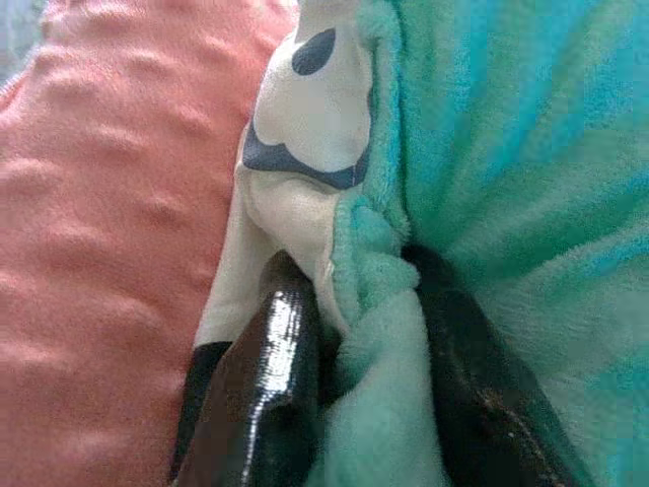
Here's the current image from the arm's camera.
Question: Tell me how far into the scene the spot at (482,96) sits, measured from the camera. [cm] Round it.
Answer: 8 cm

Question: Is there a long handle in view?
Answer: No

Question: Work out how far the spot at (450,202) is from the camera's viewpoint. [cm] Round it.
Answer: 8 cm

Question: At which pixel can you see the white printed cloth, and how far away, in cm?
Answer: (305,152), 9 cm

